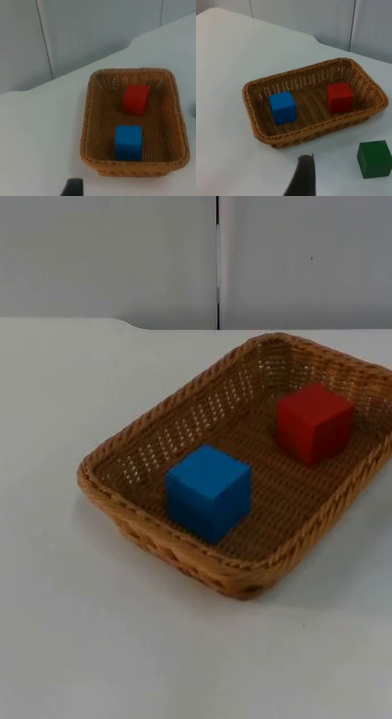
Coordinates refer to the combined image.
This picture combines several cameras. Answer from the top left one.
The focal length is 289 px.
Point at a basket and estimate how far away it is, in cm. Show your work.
Position in the image: (85, 136)
Edges: (83, 122), (184, 122)
Size in pixels = 184 - 83 = 101 px
True size ≈ 19.5 cm
Depth = focal length × true size / size in pixels = 289 × 19.5 / 101 = 55.8 cm
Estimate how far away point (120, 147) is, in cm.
54.5
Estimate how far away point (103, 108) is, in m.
0.68
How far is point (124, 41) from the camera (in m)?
0.90
